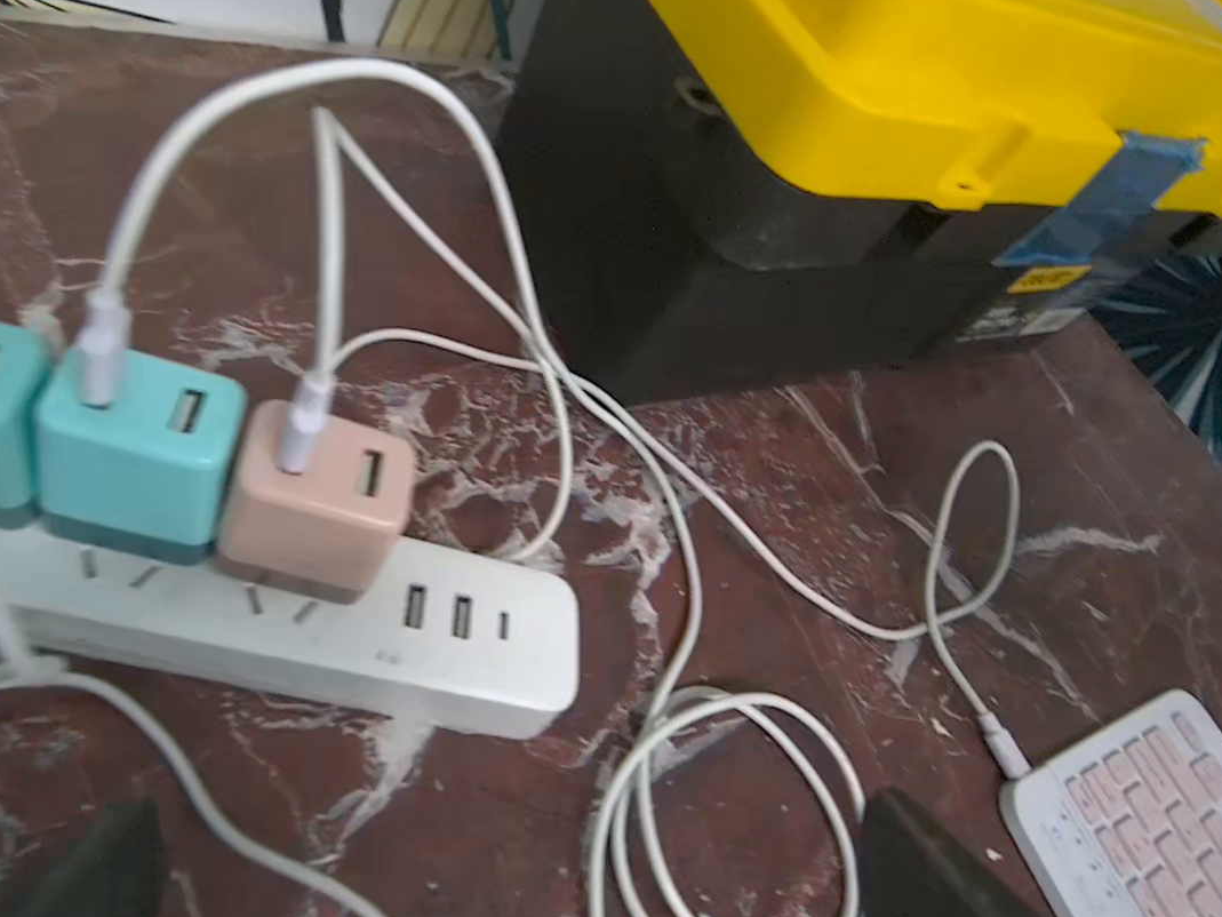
- If I add a logo on one half, which half makes it overlap the plug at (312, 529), right or left? Answer in JSON.
- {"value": "left"}
- Which way should the plug slide to get farther from the centre of the photo, right or left? Answer in JSON.
- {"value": "left"}
